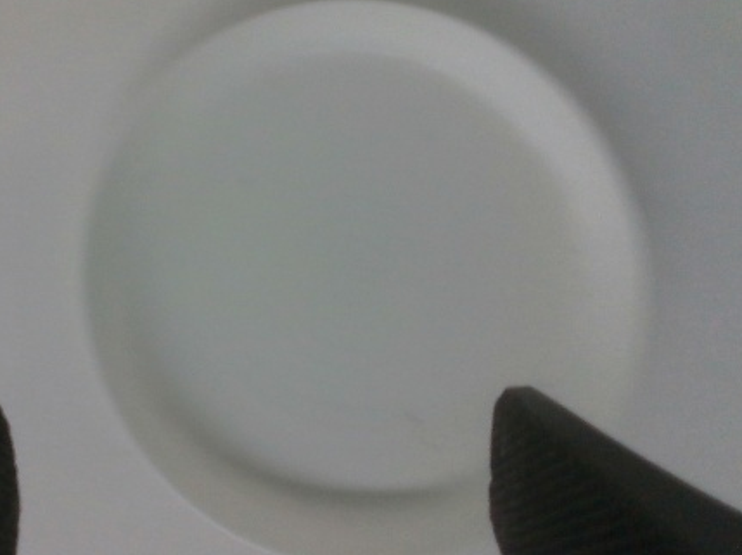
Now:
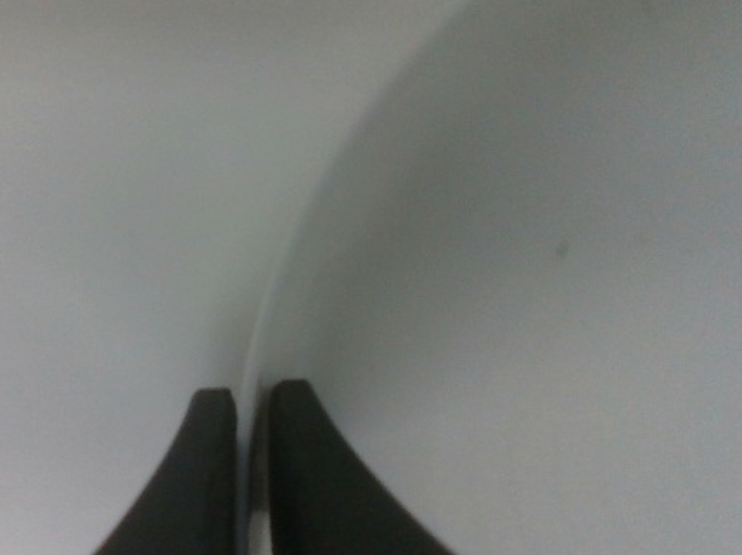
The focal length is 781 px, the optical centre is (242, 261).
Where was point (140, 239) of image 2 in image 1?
[119, 228]
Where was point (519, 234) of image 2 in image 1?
[300, 228]
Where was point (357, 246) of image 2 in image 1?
[222, 232]
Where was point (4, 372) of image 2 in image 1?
[49, 293]
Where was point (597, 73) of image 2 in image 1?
[332, 153]
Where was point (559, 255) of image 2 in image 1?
[320, 238]
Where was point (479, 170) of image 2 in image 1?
[279, 197]
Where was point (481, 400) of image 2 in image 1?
[286, 312]
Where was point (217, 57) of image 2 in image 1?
[157, 145]
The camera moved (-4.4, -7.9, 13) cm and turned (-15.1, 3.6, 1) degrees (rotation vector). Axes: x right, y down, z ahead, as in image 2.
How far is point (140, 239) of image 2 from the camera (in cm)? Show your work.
In image 1: (119, 228)
Lens distortion: small
With the camera's turn undone = (119, 228) rotated by (15.1, -3.6, -1) degrees = (58, 15)
Shift in y = 15 - 239 = -224 px
Pixels from centre = 15 - 261 = -246 px
Depth = (focal length * move down - pixels from centre * move ahead) / shift = (781 * (-7.9) - (-246) * 13) / (-224) = (-6169.9 - (-3198)) / (-224) = -2971.9 / (-224) = 13.3 cm
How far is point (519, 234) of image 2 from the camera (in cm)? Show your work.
In image 1: (300, 228)
Lens distortion: small
With the camera's turn undone = (300, 228) rotated by (15.1, -3.6, -1) degrees = (250, 14)
Shift in x = 250 - 519 = -269 px
Pixels from centre = 250 - 242 = 8 px
Depth = (focal length * move right - pixels from centre * move ahead) / shift = (781 * (-4.4) - 8 * 13) / (-269) = (-3436.4 - 104) / (-269) = -3540.4 / (-269) = 13.2 cm
